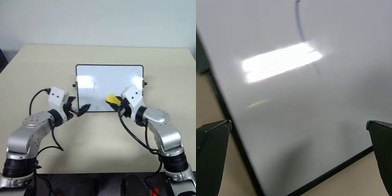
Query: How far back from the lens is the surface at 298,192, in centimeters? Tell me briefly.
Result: It's 12.6 centimeters away.
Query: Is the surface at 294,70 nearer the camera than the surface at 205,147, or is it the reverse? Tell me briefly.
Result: The closer one is the surface at 205,147.
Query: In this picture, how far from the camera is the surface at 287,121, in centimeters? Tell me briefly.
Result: Depth: 12.8 centimeters.
